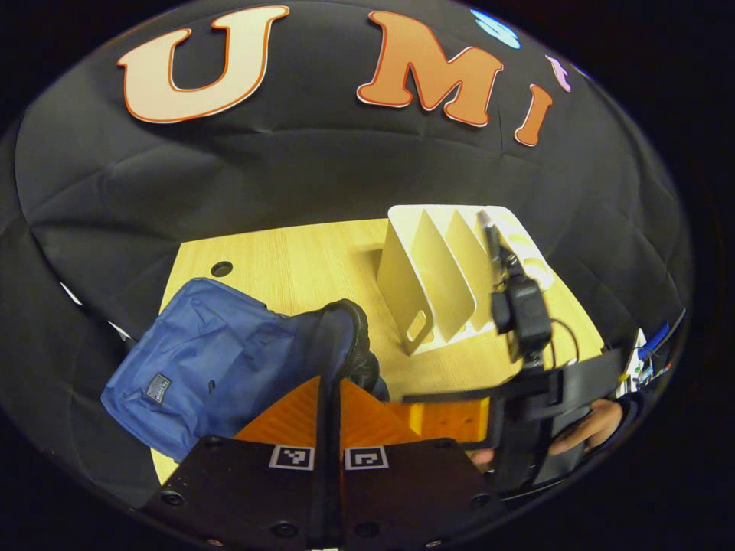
Work out how far the table near x=301, y=264 is from the camera's viewpoint. Measure in centimetres. Round it. Don't use digits.
Answer: Fifty-six centimetres
Which is nearer to us in this shot, pixel x=183, y=261 or the schoolbag near x=201, y=367?
Answer: The schoolbag near x=201, y=367
Depth estimate for the bookshelf near x=439, y=275, please. Measure in centimetres. Round it. Don't use digits.
Answer: Forty-five centimetres
Next, the distance between the bookshelf near x=439, y=275 and the schoolbag near x=201, y=367. Measure in centimetres. Round it. Don't use digits.
Answer: Forty-three centimetres
Is pixel x=350, y=136 less than 80 centimetres from the camera? Reply YES or NO.
Answer: YES
